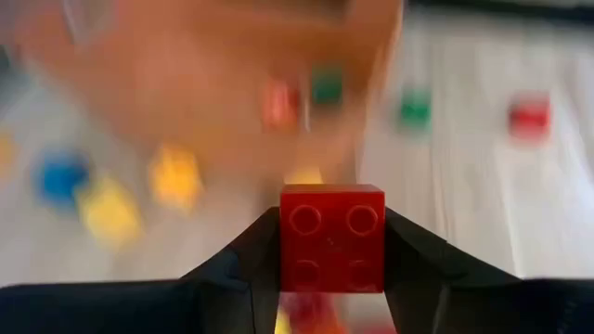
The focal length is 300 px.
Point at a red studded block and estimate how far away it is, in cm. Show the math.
Pixel: (333, 236)
Edge pixels: (280, 238), (383, 238)
Size in the image = 383 - 280 = 103 px
Physical size ≈ 3.0 cm
Depth = focal length × physical size / size in the image = 300 × 3.0 / 103 = 8.7 cm
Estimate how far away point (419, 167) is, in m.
0.289
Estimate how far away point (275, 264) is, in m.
0.082
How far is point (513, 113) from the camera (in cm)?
32.4
